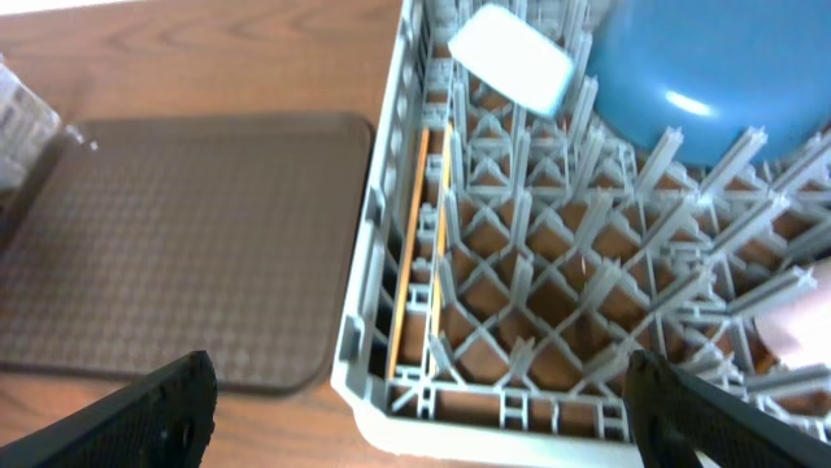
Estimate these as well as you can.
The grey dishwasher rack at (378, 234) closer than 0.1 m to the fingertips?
Nope
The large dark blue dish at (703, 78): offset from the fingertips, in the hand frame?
0.219 m right, 0.046 m up, 0.265 m forward
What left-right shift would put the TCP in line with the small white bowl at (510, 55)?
0.077 m right
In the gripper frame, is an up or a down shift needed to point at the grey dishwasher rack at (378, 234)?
Down
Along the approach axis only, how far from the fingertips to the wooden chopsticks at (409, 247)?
0.256 m
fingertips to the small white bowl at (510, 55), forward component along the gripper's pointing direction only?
0.290 m
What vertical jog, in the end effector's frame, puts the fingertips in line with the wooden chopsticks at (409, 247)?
0.093 m down
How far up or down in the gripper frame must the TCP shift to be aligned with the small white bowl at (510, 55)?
0.060 m up
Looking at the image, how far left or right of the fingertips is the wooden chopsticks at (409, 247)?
0.004 m left
